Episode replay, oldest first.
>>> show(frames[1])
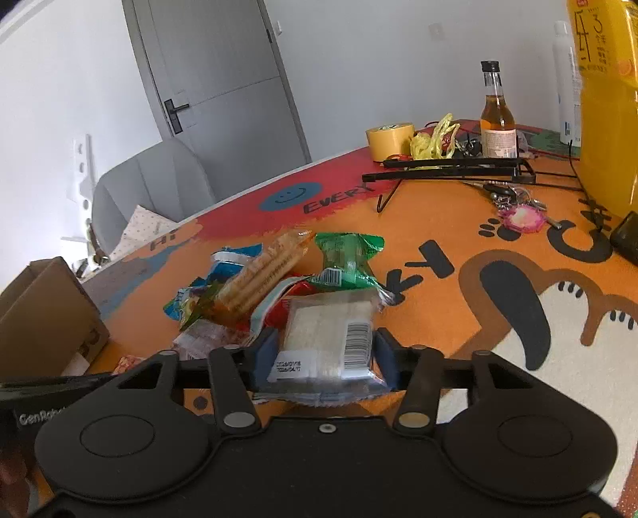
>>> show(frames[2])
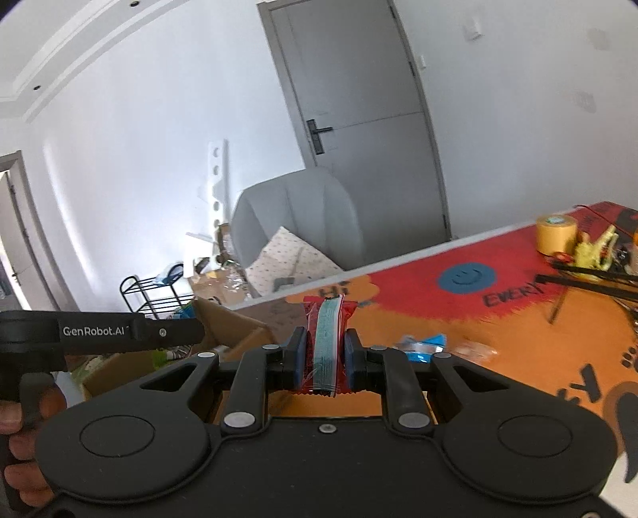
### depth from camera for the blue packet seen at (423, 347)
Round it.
29 cm

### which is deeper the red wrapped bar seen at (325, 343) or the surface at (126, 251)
the surface at (126, 251)

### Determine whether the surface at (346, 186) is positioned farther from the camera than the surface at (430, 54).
yes

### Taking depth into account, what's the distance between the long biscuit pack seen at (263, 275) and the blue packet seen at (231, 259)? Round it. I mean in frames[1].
6 cm

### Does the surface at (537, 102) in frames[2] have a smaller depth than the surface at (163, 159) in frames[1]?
yes

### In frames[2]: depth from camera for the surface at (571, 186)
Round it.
70 cm

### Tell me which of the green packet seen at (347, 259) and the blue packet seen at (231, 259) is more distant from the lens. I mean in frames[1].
the blue packet

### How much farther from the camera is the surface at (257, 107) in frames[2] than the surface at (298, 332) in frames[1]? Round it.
156 cm

